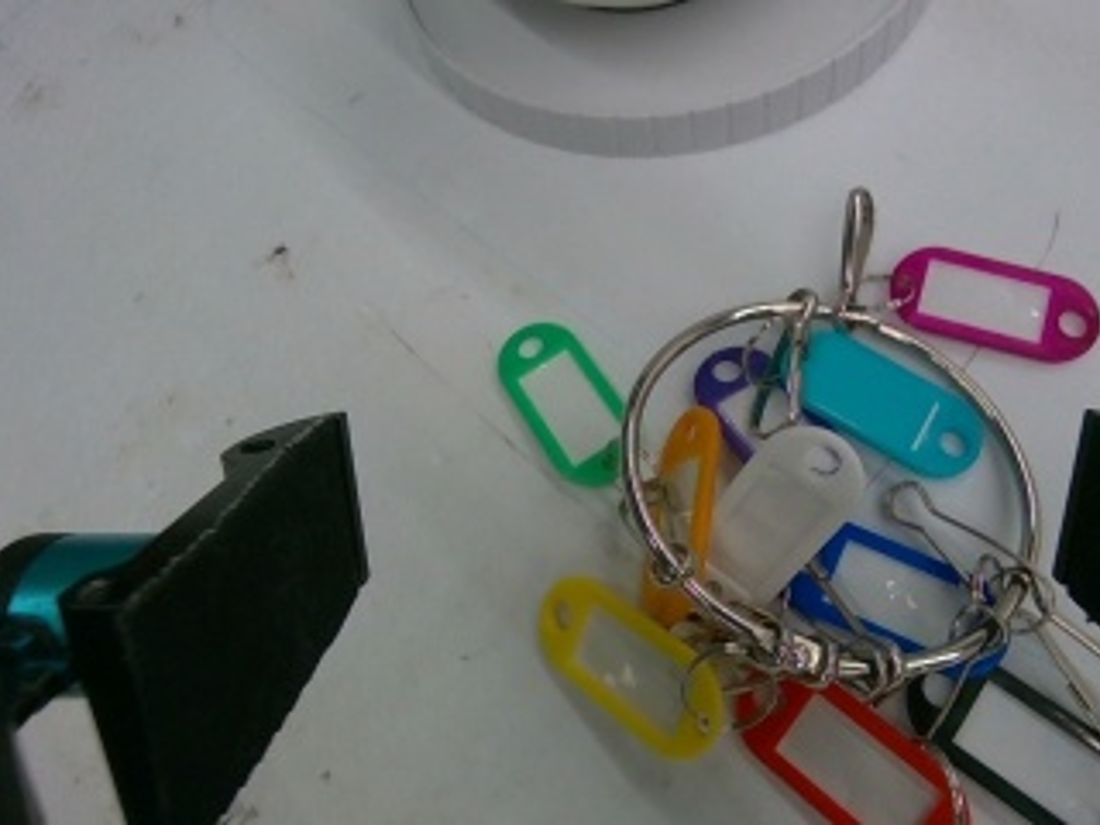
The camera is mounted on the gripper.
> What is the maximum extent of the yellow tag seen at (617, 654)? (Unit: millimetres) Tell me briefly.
Around 47 mm, longest side.
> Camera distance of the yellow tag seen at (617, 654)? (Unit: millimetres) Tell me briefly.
154 mm.
